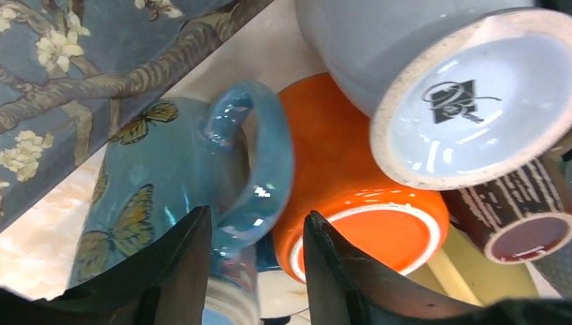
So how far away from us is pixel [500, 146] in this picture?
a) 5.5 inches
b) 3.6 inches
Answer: a)
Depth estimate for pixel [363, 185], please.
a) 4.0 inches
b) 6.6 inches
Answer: b)
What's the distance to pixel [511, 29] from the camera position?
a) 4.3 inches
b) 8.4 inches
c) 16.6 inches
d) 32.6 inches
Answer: a)
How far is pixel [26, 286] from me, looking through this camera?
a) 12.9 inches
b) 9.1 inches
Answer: a)
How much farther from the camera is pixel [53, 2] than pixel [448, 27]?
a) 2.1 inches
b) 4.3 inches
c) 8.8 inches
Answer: a)
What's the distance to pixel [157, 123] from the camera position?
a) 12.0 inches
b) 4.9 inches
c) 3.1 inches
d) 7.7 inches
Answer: d)
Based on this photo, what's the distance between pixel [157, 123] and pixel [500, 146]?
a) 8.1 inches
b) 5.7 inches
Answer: b)
